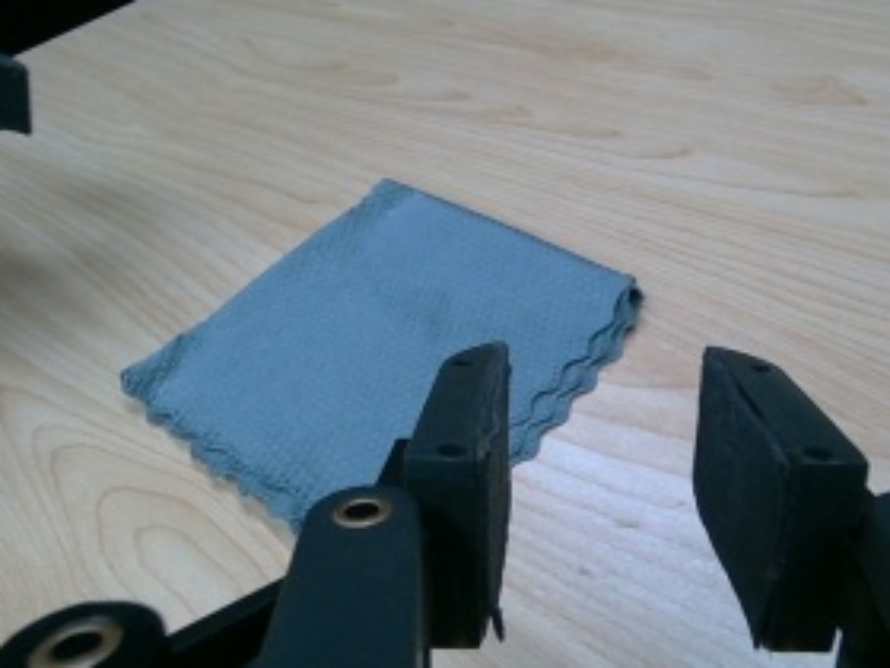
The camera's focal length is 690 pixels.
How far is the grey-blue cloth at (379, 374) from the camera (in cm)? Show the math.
Real size: about 12.6 cm
Opposite edges: (235, 480), (556, 245)
Apparent size = sqrt((556 - 235)^2 + (480 - 245)^2) = 398 px
Distance = focal length * real size / apparent size = 690 * 12.6 / 398 = 21.8 cm
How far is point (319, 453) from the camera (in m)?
0.194
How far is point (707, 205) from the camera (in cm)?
24.8
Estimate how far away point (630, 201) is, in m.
0.256
